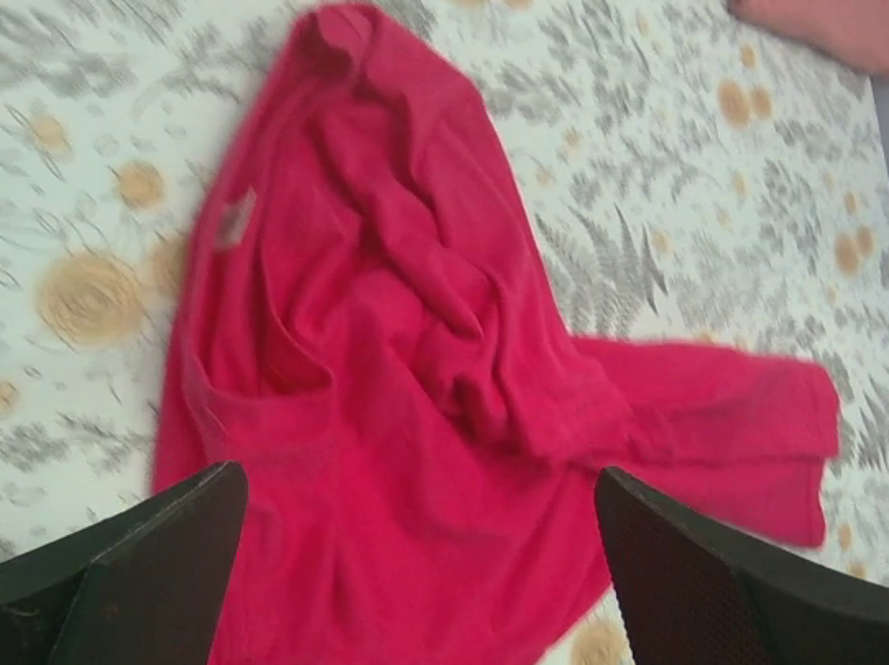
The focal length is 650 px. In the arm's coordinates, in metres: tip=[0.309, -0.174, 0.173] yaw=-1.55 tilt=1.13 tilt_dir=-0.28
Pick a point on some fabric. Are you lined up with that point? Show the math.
Fabric: pixel (373, 352)
Where the gripper would land if it went straight down: (230, 489)
Error right in the image ≈ 0.053 m
Error up in the image ≈ 0.062 m
Image right, in the arm's axes = (cos(yaw), sin(yaw)) = (cos(-1.55), sin(-1.55)) = (0.021, -1.000)
Image up, in the arm's axes = (-sin(yaw), cos(yaw)) = (1.000, 0.021)
Move = error right × image right + error up × image up = 0.053 × (0.021, -1.000) + 0.062 × (1.000, 0.021) = (0.063, -0.052) m
New position = tip + move = (0.309, -0.174) + (0.063, -0.052) = (0.372, -0.226) m
Length of the move = √(0.063² + (-0.052)²) = 0.082 m
Lined up (within 0.02 m)? 0.082 ≥ 0.02, so no
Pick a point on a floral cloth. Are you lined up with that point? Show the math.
Floral cloth: pixel (694, 155)
Where the gripper would land if it went straight down: (230, 489)
Error right in the image ≈ 0.324 m
Error up in the image ≈ 0.251 m
Image right, in the arm's axes = (cos(yaw), sin(yaw)) = (cos(-1.55), sin(-1.55)) = (0.021, -1.000)
Image up, in the arm's axes = (-sin(yaw), cos(yaw)) = (1.000, 0.021)
Move = error right × image right + error up × image up = 0.324 × (0.021, -1.000) + 0.251 × (1.000, 0.021) = (0.258, -0.319) m
New position = tip + move = (0.309, -0.174) + (0.258, -0.319) = (0.567, -0.493) m
Length of the move = √(0.258² + (-0.319)²) = 0.410 m
Lined up (within 0.02 m)? 0.410 ≥ 0.02, so no
